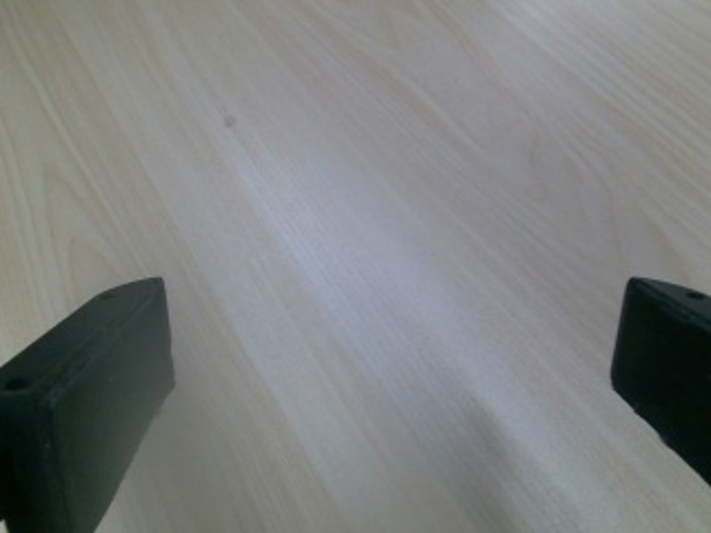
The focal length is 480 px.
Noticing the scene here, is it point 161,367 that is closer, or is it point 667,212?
point 161,367

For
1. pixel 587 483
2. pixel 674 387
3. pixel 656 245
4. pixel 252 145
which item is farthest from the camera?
pixel 252 145

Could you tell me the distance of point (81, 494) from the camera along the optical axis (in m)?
0.066

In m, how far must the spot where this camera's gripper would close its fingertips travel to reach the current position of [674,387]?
0.058

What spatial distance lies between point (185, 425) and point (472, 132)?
0.524 feet

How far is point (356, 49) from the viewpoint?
231 millimetres

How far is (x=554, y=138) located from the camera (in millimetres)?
202

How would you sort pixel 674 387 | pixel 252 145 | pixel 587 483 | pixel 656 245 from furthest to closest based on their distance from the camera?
pixel 252 145, pixel 656 245, pixel 587 483, pixel 674 387

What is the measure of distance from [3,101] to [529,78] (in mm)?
248

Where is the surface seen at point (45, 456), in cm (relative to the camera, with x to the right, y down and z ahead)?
(-3.9, 2.4, 6.0)

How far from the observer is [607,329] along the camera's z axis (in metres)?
0.166

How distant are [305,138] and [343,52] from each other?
54 mm

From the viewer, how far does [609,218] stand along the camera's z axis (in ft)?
0.607

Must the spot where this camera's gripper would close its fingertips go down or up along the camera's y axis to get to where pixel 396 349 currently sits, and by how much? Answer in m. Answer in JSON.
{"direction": "down", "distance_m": 0.022}

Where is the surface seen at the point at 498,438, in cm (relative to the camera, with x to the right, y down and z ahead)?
(4.5, 5.4, 15.3)

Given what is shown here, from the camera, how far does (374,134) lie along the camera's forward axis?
8.18 inches

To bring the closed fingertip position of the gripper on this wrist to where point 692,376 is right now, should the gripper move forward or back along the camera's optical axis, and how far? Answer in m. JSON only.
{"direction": "back", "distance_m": 0.036}

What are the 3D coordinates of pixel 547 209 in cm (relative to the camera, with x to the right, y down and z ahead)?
(7.4, -2.2, 18.8)

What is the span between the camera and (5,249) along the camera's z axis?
19.2 centimetres

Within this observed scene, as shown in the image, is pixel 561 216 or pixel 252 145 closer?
pixel 561 216

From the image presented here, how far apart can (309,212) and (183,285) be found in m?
0.056

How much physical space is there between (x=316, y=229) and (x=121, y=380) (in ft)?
0.392

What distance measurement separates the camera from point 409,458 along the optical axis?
15.2cm

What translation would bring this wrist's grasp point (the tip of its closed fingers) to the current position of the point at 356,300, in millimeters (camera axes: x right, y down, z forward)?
(-7, 6, 63)

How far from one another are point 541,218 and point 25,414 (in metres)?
0.174

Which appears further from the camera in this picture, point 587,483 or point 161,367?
point 587,483

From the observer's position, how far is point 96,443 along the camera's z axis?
70mm
